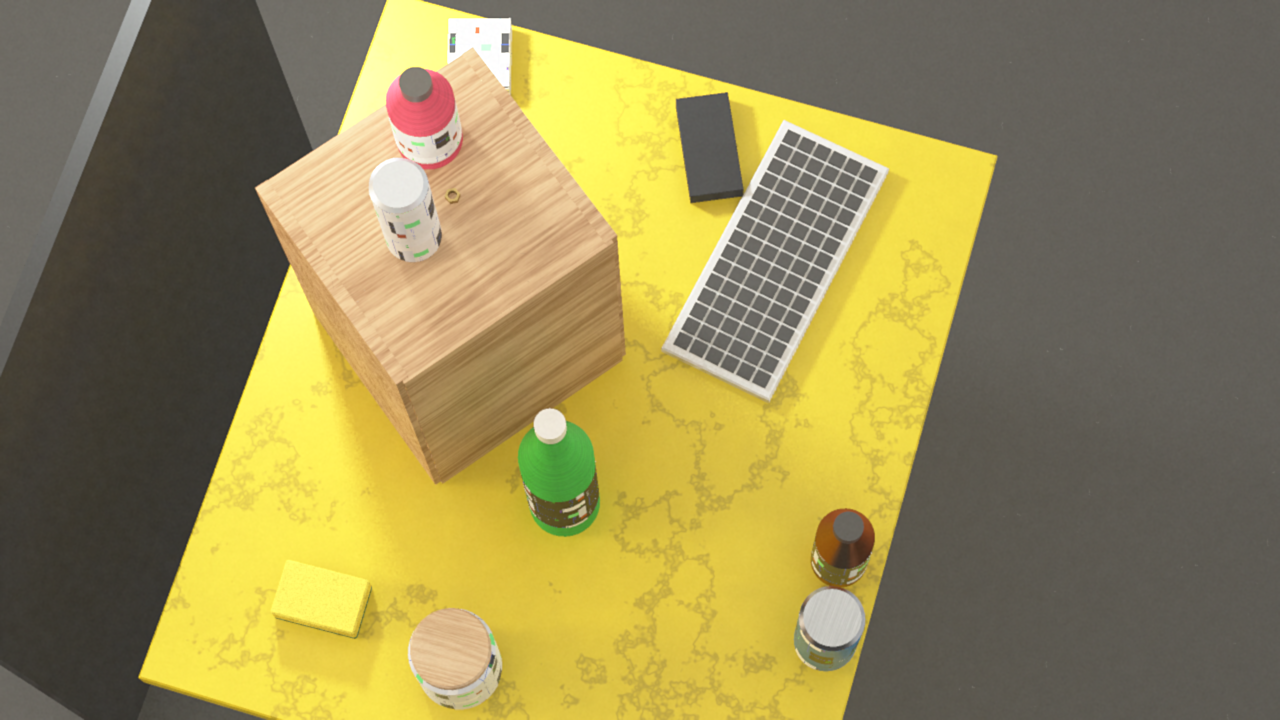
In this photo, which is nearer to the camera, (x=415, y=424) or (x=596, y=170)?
(x=415, y=424)

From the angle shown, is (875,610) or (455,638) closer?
(455,638)

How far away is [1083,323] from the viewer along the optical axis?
3383 millimetres

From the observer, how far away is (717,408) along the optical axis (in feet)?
8.313

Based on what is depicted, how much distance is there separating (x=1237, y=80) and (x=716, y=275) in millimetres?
1275

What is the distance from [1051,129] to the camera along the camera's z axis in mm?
3476

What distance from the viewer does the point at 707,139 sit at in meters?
2.606

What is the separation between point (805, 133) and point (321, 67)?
1.142 m

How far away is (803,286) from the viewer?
100.65 inches

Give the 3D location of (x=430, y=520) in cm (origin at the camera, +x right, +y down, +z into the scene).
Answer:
(-22.3, 17.1, 250.1)

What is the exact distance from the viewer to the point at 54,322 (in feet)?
8.160

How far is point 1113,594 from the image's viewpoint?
3.263 metres

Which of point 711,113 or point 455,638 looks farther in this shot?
point 711,113

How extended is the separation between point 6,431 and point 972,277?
1510mm

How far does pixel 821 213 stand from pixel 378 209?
66.0 cm

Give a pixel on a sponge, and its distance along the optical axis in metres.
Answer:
(321, 599), 2.448 metres

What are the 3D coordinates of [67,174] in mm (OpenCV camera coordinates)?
(-596, -193, 2444)

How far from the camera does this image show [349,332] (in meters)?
2.281
